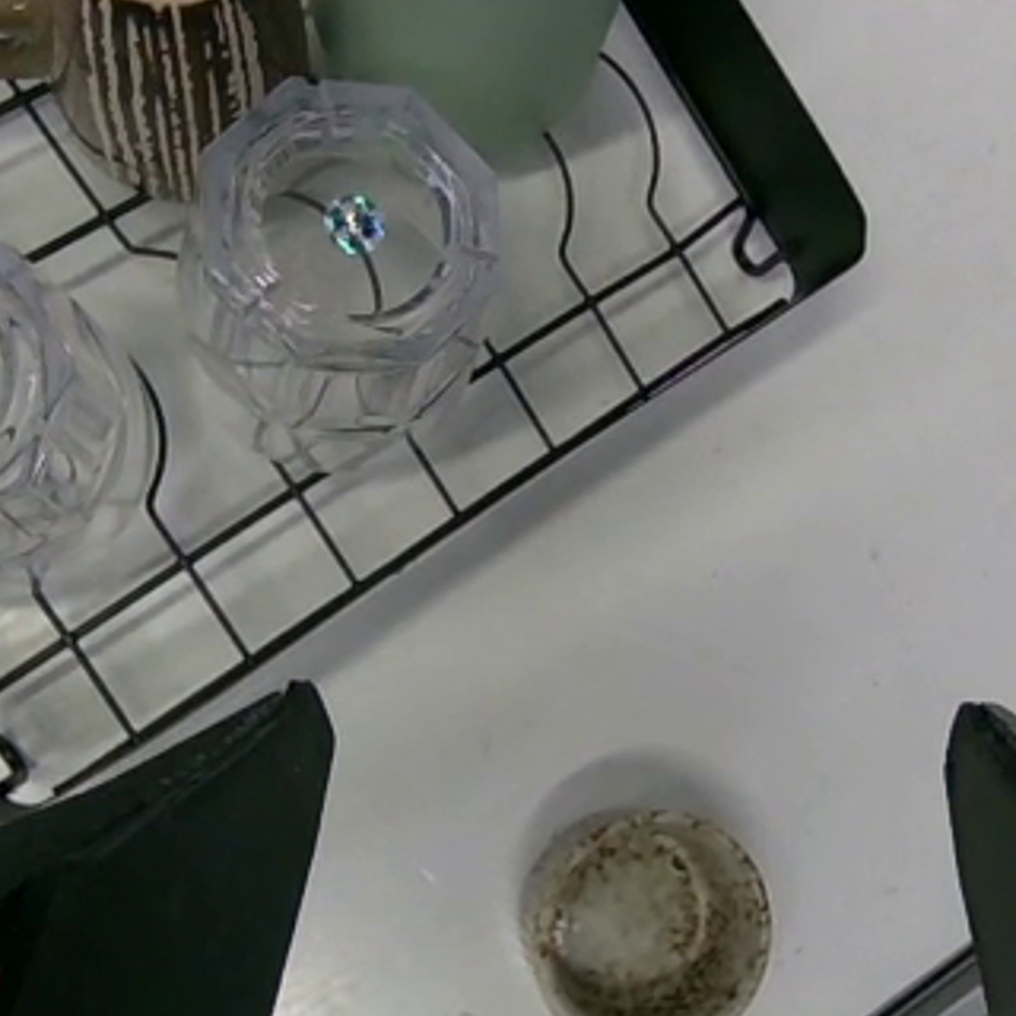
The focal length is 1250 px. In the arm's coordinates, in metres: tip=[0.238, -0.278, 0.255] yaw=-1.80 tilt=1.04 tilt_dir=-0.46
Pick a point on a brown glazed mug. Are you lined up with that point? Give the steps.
Brown glazed mug: at (163, 26)
Where the gripper would land, going straight down: (376, 720)
Gap right in the picture ≈ -0.065 m
Gap up in the picture ≈ 0.149 m
Picture right, in the arm's axes = (cos(yaw), sin(yaw)) = (cos(-1.80), sin(-1.80)) = (-0.227, -0.974)
Picture up, in the arm's axes = (-sin(yaw), cos(yaw)) = (0.974, -0.227)
Move = gap right × picture right + gap up × picture up = -0.065 × (-0.227, -0.974) + 0.149 × (0.974, -0.227) = (0.160, 0.029) m
Target = tip + move = (0.238, -0.278) + (0.160, 0.029) = (0.398, -0.249) m
Distance to move = √(0.160² + 0.029²) = 0.163 m
Lined up (within 0.02 m)? 0.163 ≥ 0.02, so no
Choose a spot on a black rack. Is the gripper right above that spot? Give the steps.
Black rack: at (785, 227)
Where the gripper would land, going straight down: (376, 720)
Gap right in the picture ≈ 0.119 m
Gap up in the picture ≈ 0.160 m
Picture right, in the arm's axes = (cos(yaw), sin(yaw)) = (cos(-1.80), sin(-1.80)) = (-0.227, -0.974)
Picture up, in the arm's axes = (-sin(yaw), cos(yaw)) = (0.974, -0.227)
Move = gap right × picture right + gap up × picture up = 0.119 × (-0.227, -0.974) + 0.160 × (0.974, -0.227) = (0.129, -0.152) m
Target = tip + move = (0.238, -0.278) + (0.129, -0.152) = (0.367, -0.430) m
Distance to move = √(0.129² + (-0.152)²) = 0.199 m
Lined up (within 0.02 m)? 0.199 ≥ 0.02, so no
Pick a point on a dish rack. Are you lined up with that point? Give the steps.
Dish rack: at (684, 211)
Where the gripper would land, going straight down: (376, 720)
Gap right in the picture ≈ 0.093 m
Gap up in the picture ≈ 0.172 m
Picture right, in the arm's axes = (cos(yaw), sin(yaw)) = (cos(-1.80), sin(-1.80)) = (-0.227, -0.974)
Picture up, in the arm's axes = (-sin(yaw), cos(yaw)) = (0.974, -0.227)
Move = gap right × picture right + gap up × picture up = 0.093 × (-0.227, -0.974) + 0.172 × (0.974, -0.227) = (0.146, -0.130) m
Target = tip + move = (0.238, -0.278) + (0.146, -0.130) = (0.384, -0.408) m
Distance to move = √(0.146² + (-0.130)²) = 0.195 m
Lined up (within 0.02 m)? 0.195 ≥ 0.02, so no
